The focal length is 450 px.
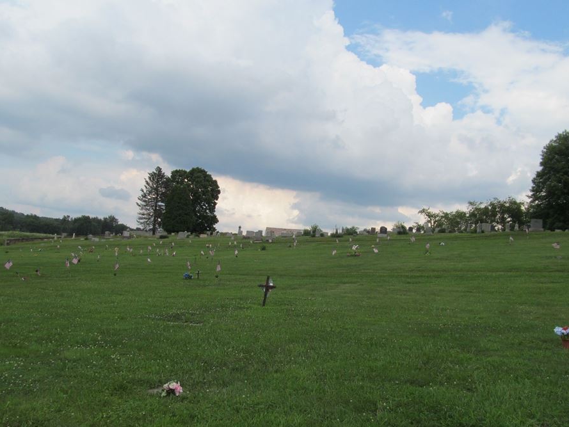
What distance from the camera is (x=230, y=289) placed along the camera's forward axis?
1933cm

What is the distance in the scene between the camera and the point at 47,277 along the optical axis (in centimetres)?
2404

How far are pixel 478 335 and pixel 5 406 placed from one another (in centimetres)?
902

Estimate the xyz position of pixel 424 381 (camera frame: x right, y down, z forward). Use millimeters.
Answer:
(2166, 2592, 6944)

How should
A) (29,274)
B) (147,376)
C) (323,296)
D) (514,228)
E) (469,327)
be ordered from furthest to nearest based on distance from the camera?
(514,228)
(29,274)
(323,296)
(469,327)
(147,376)

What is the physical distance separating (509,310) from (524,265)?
13.2 meters

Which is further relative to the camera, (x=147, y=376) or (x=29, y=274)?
(x=29, y=274)

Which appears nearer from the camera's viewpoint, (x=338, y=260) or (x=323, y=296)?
(x=323, y=296)

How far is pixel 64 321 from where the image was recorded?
11.6 metres

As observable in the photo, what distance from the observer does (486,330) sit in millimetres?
10731

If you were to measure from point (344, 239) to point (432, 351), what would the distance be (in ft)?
142

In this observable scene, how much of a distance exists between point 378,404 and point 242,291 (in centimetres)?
1277

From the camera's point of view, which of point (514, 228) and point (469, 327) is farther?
point (514, 228)

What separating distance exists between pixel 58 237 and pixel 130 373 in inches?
2787

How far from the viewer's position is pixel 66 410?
19.6 feet

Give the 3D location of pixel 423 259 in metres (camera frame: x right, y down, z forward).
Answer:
(9.48, 3.15, 30.69)

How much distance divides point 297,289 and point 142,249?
31815mm

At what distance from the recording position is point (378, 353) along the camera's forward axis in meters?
8.58

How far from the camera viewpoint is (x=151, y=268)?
29.8m

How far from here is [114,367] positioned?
25.7 ft

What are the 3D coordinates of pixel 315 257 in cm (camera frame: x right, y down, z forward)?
(246, 349, 3616)

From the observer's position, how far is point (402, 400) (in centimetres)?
612

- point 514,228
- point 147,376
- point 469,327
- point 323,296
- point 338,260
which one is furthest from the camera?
point 514,228
